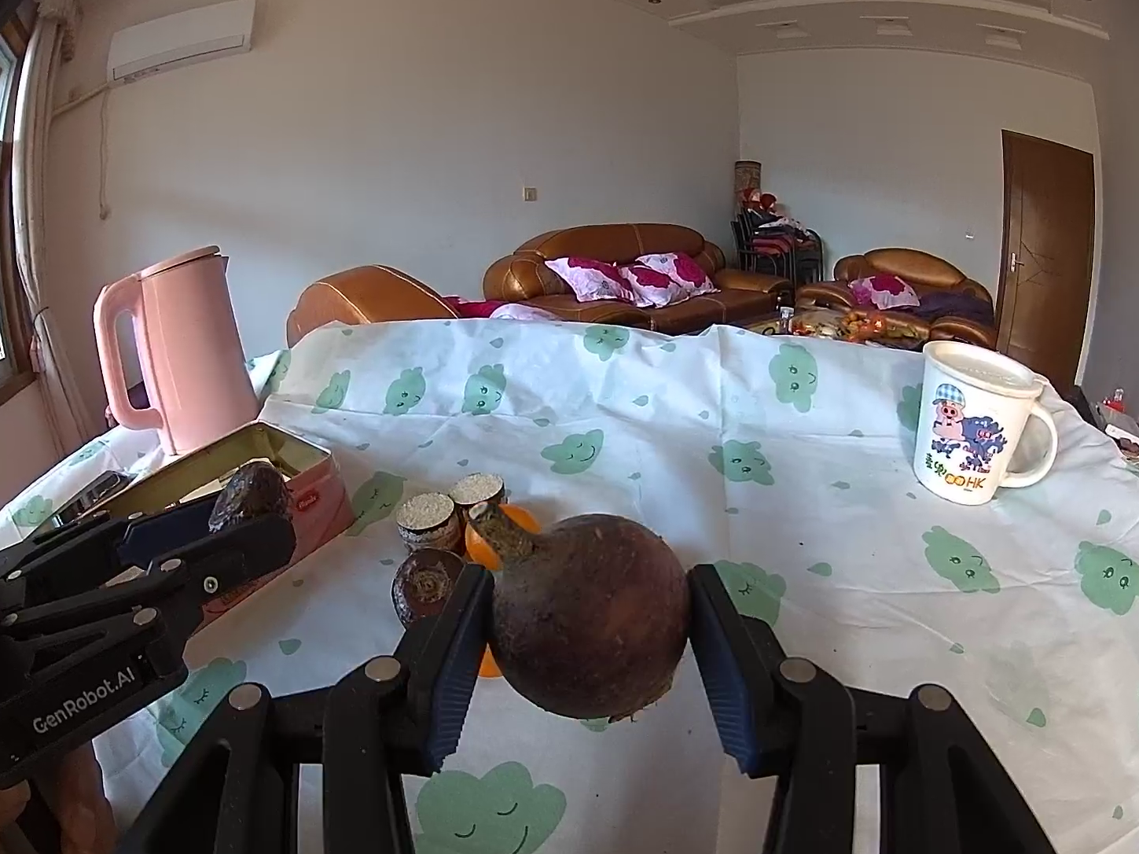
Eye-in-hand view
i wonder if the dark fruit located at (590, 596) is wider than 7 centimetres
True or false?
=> false
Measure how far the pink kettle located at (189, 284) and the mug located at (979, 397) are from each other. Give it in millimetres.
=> 693 millimetres
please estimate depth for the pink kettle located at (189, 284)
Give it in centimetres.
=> 35.4 centimetres
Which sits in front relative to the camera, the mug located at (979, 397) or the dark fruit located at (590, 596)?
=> the dark fruit
